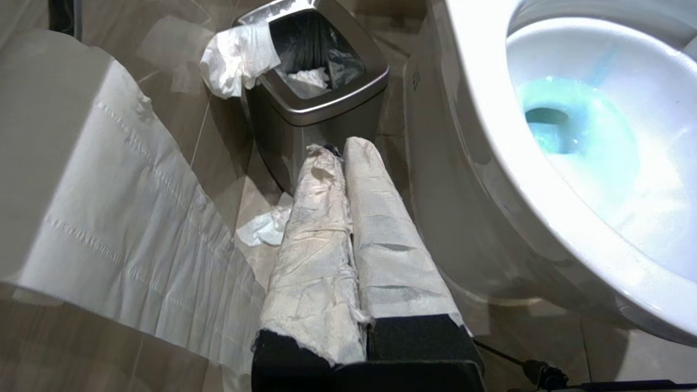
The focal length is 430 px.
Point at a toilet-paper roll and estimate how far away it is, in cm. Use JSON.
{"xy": [14, 153], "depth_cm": 16.2}
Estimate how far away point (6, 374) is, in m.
0.272
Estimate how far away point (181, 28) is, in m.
0.499
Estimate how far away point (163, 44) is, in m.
0.456
